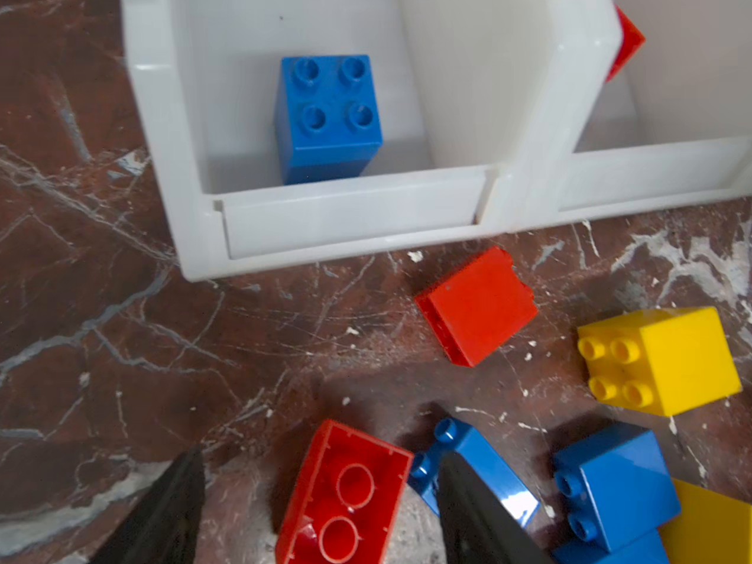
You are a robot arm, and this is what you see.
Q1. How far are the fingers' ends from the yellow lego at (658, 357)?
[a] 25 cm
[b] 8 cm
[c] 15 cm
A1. c

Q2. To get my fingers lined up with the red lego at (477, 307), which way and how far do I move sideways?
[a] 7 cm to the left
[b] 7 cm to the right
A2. b

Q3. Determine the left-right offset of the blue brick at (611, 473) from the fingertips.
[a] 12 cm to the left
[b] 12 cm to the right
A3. b

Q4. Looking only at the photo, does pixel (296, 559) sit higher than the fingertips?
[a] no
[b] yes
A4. a

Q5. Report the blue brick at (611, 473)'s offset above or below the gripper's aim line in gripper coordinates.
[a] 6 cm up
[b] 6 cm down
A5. b

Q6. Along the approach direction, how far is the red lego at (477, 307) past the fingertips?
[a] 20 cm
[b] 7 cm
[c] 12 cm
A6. b

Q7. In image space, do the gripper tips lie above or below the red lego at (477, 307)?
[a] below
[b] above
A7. a

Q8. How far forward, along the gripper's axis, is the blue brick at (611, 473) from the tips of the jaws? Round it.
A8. 4 cm

